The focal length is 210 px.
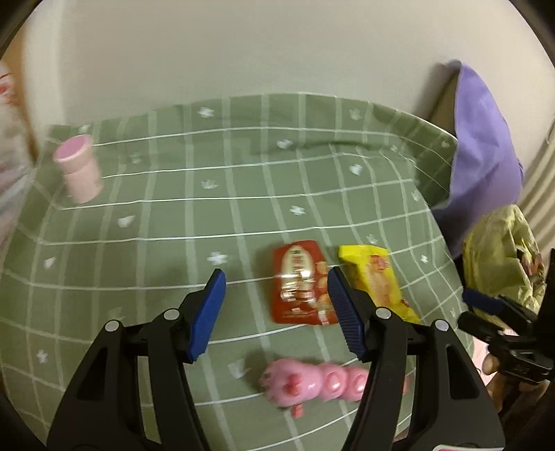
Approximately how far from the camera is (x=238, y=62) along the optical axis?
0.643 ft

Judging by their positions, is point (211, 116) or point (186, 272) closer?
point (186, 272)

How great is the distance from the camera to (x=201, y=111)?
0.225m

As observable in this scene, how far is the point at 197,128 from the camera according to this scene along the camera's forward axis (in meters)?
0.233

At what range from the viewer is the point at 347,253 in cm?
21.3

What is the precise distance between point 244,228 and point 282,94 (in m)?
0.171

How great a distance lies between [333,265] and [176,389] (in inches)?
7.66

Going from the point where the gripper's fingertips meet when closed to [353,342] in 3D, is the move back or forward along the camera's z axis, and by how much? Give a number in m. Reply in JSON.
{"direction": "back", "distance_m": 0.062}

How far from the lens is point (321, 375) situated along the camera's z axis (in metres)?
0.121

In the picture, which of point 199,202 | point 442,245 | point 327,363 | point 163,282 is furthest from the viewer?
point 442,245

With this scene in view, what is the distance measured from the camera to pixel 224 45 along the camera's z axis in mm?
175

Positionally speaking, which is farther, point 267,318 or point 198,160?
point 198,160

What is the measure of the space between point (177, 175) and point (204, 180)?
0.036 m

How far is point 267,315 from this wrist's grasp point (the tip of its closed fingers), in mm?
56

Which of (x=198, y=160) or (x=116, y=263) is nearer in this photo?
(x=116, y=263)

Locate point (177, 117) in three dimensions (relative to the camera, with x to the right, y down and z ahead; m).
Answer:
(-0.120, -0.129, 0.221)

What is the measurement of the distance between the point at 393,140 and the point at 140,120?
0.361m

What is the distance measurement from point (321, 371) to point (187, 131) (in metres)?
0.283

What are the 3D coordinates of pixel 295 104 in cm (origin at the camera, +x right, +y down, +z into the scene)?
(2.6, -14.8, 23.8)

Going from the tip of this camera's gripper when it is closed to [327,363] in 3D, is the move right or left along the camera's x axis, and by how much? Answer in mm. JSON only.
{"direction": "right", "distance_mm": 42}

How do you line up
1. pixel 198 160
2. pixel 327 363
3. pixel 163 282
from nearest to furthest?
pixel 327 363
pixel 163 282
pixel 198 160

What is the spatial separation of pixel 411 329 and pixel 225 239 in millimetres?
174

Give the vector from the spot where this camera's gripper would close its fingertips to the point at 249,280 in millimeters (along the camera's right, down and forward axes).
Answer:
(-21, 16, 52)

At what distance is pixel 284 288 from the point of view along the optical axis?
0.168 meters

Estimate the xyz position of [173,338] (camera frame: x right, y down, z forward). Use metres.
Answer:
(-0.037, 0.043, 0.064)

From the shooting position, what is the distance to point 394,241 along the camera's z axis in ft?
0.860

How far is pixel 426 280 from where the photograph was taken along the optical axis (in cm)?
23.4
